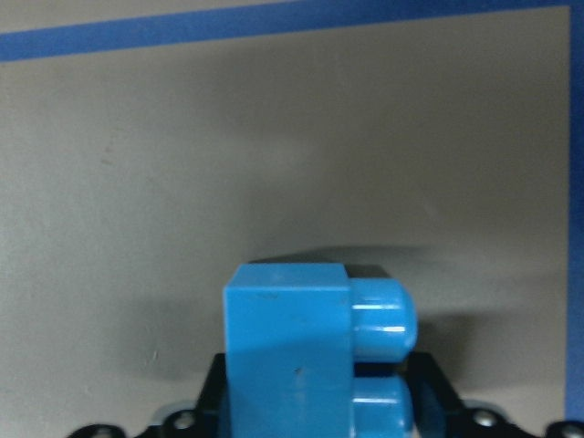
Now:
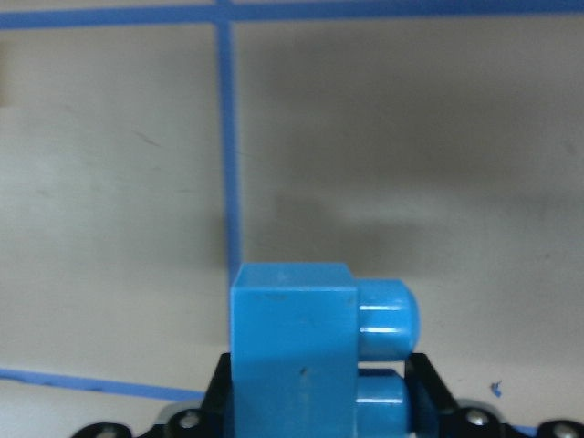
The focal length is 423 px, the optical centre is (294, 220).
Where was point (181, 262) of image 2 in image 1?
out of view
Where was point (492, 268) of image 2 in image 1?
hidden
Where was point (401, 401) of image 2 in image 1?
moved
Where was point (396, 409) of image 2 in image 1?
moved
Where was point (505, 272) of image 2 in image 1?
hidden
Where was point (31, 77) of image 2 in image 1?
out of view
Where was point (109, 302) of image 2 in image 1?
out of view
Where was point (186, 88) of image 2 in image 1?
out of view
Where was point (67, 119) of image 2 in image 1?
out of view
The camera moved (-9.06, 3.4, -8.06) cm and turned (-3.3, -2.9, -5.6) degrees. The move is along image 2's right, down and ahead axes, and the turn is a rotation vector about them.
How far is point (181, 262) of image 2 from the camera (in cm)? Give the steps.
Match in image 1: out of view, so can't triangulate
Estimated depth ≈ 27.2 cm
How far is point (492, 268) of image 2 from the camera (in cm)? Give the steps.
Match in image 1: hidden, so can't triangulate
Estimated depth ≈ 24.3 cm
